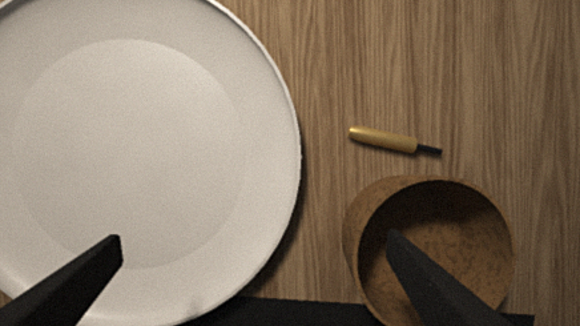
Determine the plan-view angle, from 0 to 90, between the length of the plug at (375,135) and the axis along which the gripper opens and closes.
13 deg
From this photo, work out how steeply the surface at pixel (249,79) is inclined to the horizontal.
17 deg
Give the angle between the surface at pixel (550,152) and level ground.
0 deg
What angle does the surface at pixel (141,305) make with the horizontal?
21 deg
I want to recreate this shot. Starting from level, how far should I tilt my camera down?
86 deg
